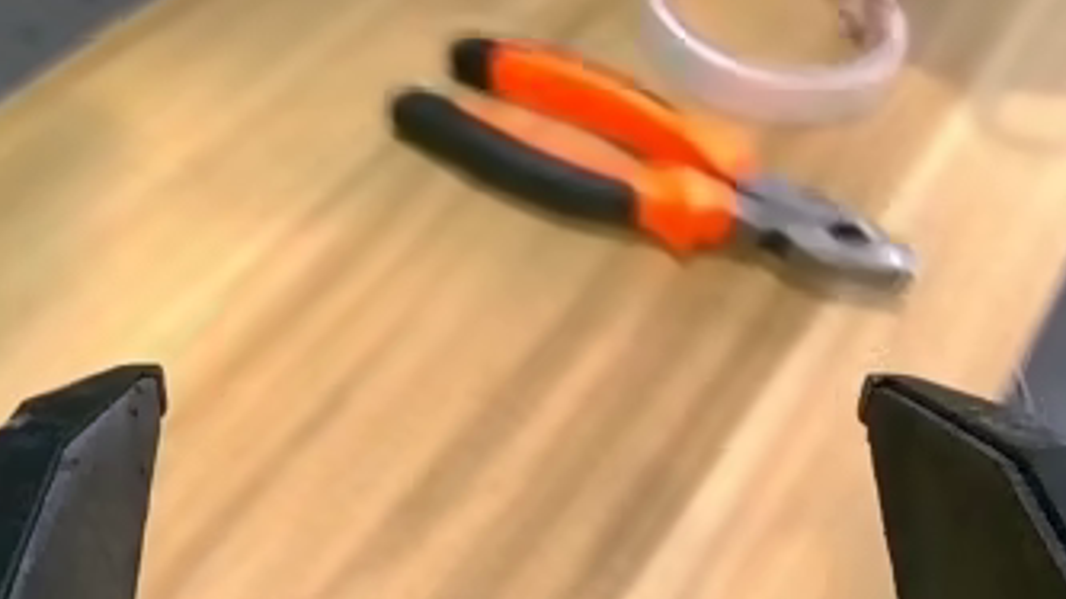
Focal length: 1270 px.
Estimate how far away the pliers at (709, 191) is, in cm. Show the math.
True size: about 14.2 cm
Edges: (471, 96), (913, 273)
Apparent size = sqrt((913 - 471)^2 + (273 - 96)^2) = 476 px
Depth = focal length * true size / apparent size = 1270 * 14.2 / 476 = 37.9 cm
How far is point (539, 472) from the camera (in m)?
0.313
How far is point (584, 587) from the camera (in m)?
0.294
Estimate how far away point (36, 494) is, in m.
0.097
